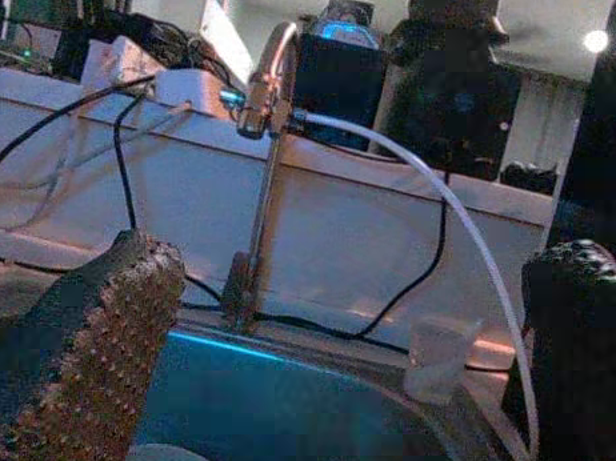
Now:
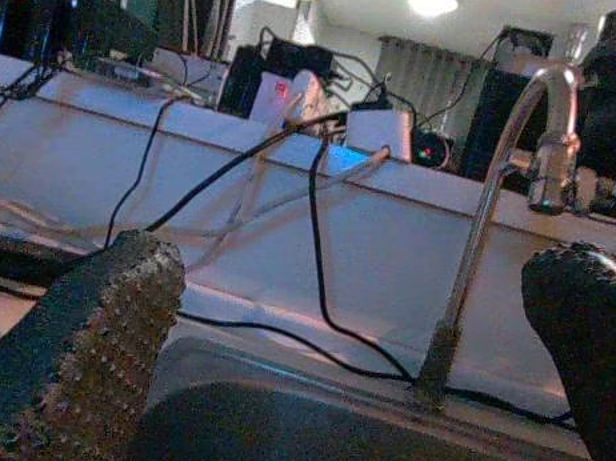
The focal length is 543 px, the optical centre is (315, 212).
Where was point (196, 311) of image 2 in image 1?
[32, 260]
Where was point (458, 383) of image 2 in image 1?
[274, 310]
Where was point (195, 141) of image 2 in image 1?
[20, 103]
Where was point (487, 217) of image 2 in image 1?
[276, 159]
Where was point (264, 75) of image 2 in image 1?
[91, 42]
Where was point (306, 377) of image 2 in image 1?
hidden
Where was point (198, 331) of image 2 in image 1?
[29, 277]
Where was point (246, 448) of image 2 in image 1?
hidden
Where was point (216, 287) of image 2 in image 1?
[51, 238]
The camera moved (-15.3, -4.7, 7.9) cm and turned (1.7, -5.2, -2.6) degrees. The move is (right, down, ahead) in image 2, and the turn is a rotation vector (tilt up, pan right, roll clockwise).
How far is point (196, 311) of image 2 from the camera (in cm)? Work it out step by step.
In image 1: (32, 260)
Lens distortion: small
With the camera's turn undone = (32, 260) rotated by (-1.7, 5.2, 2.6) degrees = (89, 263)
Disparity in x = 89 - 196 = -107 px
Pixels from centre = 89 - 315 = -226 px
Depth = (focal length × move right - pixels from centre × move ahead) / disparity = (543 × (-15.3) - (-226) × 7.9) / (-107) = (-8307.9 - (-1785.4)) / (-107) = -6522.5 / (-107) = 61.0 cm
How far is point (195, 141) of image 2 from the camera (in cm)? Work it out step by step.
In image 1: (20, 103)
Lens distortion: small
With the camera's turn undone = (20, 103) rotated by (-1.7, 5.2, 2.6) degrees = (87, 112)
Disparity in x = 87 - 195 = -108 px
Pixels from centre = 87 - 315 = -228 px
Depth = (focal length × move right - pixels from centre × move ahead) / disparity = (543 × (-15.3) - (-228) × 7.9) / (-108) = (-8307.9 - (-1801.2)) / (-108) = -6506.7 / (-108) = 60.2 cm
